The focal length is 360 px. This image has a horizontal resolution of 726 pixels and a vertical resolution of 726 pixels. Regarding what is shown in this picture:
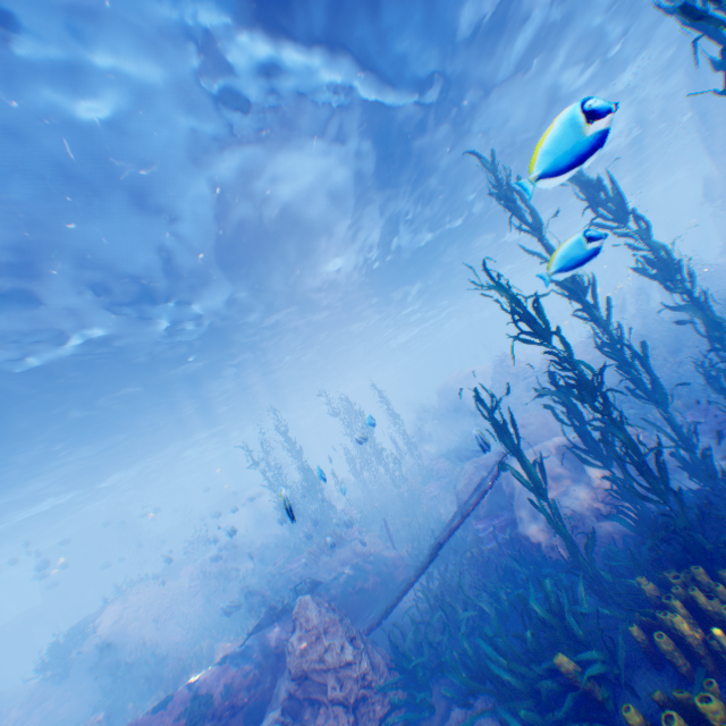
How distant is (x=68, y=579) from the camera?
38750mm

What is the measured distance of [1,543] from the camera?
117 feet

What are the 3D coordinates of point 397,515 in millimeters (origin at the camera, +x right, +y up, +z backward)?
(1655, -7296, -17359)

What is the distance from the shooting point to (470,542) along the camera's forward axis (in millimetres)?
11156

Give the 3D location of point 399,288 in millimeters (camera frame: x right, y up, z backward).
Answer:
(2790, 5623, -27469)

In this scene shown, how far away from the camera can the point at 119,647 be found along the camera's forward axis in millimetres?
17578

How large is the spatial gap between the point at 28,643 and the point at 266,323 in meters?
39.2

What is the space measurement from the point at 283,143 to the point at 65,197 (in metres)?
5.57

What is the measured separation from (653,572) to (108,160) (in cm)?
1300

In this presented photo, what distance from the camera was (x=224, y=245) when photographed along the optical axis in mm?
12914

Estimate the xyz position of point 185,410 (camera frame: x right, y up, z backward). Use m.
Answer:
(-13.40, -3.55, -27.39)

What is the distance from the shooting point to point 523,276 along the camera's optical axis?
50.4 metres

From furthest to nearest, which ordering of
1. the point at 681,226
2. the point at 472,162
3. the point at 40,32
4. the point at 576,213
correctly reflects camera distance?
the point at 681,226 → the point at 576,213 → the point at 472,162 → the point at 40,32

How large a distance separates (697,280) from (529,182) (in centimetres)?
2860

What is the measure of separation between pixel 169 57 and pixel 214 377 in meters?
19.5

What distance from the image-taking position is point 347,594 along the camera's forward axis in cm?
997

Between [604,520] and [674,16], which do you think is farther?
[604,520]

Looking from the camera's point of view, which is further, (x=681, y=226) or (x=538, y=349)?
(x=681, y=226)

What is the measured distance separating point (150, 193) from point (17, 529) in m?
41.0

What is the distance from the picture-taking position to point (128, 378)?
59.8ft

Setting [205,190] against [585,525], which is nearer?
[585,525]

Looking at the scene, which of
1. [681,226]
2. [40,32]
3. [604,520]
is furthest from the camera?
[681,226]

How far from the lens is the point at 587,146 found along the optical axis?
262cm
